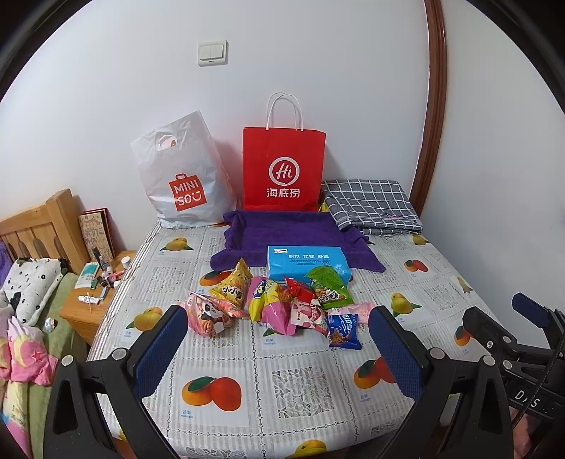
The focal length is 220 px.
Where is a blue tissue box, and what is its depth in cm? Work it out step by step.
Pixel: (293, 262)
Opposite edges: (267, 263), (348, 266)
Size in pixels = √((348 - 267)² + (266 - 263)²) = 81 px
True size ≈ 15.3 cm
Distance = focal length × true size / size in pixels = 220 × 15.3 / 81 = 41.6 cm
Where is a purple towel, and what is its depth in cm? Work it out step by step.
Pixel: (254, 230)
Opposite edges: (225, 240), (366, 241)
Size in pixels = √((366 - 225)² + (241 - 240)²) = 141 px
True size ≈ 34.5 cm
Distance = focal length × true size / size in pixels = 220 × 34.5 / 141 = 53.8 cm
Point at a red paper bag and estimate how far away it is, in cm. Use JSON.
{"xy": [283, 160], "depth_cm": 55.5}
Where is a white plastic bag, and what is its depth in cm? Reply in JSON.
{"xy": [185, 180], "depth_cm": 51.3}
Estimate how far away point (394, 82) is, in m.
0.516
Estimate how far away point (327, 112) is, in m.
0.582
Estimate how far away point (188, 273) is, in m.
0.437
